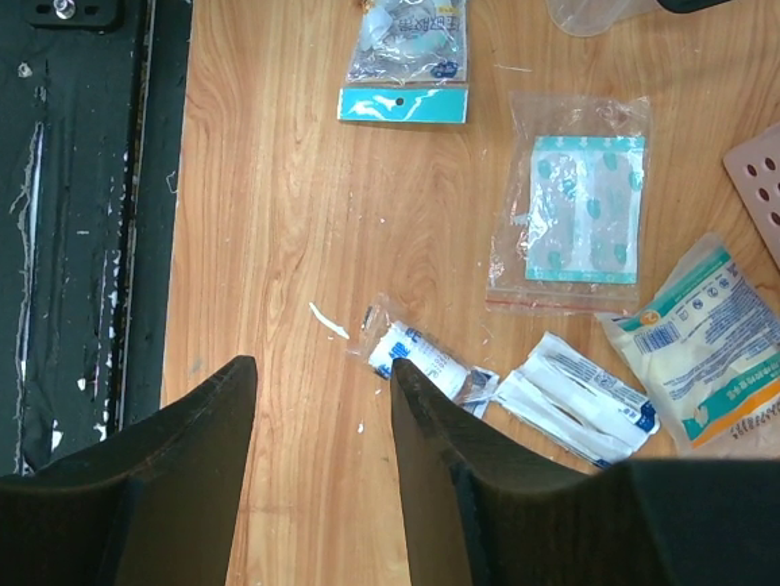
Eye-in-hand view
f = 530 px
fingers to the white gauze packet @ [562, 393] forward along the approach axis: 3 inches
